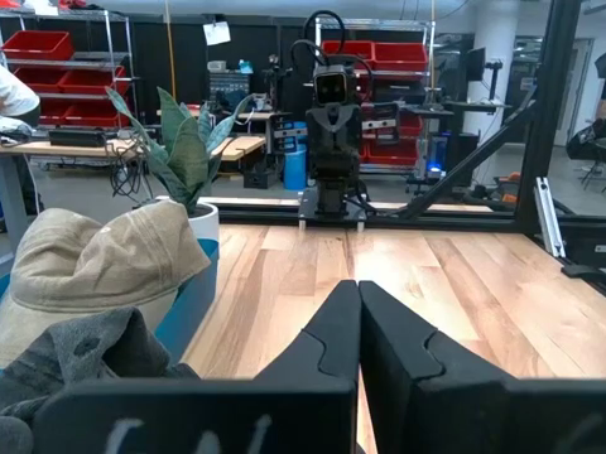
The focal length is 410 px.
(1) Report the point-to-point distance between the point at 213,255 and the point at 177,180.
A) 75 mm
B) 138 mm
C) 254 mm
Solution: B) 138 mm
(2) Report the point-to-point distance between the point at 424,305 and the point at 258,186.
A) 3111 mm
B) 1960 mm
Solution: B) 1960 mm
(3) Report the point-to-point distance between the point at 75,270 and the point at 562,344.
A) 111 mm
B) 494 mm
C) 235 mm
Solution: B) 494 mm
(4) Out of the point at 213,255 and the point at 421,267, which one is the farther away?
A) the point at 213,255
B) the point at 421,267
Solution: B) the point at 421,267
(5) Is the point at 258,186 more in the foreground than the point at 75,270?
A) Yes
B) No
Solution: B) No
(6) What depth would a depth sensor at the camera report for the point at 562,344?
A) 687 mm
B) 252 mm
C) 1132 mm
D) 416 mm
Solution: D) 416 mm
